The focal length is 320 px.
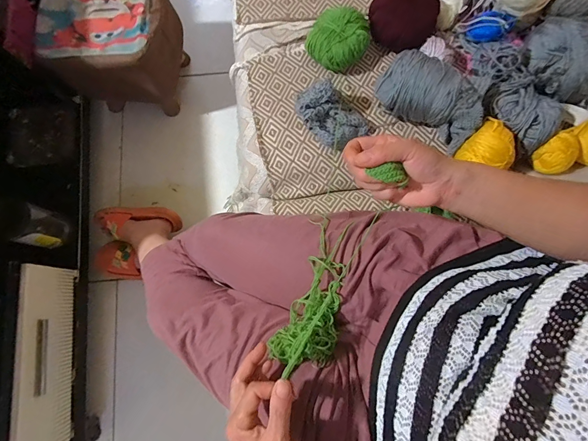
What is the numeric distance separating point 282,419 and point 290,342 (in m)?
0.074

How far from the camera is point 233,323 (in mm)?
430

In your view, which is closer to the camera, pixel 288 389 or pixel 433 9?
pixel 288 389

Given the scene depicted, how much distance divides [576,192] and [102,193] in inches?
37.30

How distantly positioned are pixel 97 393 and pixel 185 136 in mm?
690

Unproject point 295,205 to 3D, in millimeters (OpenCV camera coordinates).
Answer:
(2, -25, 528)

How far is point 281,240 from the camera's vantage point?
451 millimetres

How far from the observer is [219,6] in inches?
39.41

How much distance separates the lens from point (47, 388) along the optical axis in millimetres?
607

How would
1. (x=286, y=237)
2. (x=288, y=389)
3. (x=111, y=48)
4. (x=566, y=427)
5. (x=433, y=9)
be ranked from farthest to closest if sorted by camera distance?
(x=111, y=48) > (x=433, y=9) > (x=286, y=237) > (x=288, y=389) > (x=566, y=427)

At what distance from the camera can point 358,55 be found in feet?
1.657

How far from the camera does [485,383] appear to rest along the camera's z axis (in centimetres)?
23.6

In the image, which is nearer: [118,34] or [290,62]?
[290,62]

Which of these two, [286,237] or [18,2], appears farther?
[18,2]

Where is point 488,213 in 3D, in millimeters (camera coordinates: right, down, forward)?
(197, -7, 336)

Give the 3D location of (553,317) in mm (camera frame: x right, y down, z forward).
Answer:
(171, 64, 220)

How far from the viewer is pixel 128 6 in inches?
27.56

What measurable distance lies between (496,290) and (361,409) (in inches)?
7.36

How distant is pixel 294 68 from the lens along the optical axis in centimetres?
54.0

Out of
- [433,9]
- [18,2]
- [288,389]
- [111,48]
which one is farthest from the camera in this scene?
[18,2]

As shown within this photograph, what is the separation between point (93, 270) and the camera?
796 millimetres

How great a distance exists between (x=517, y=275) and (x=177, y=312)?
0.415 meters

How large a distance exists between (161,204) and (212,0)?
0.673 meters
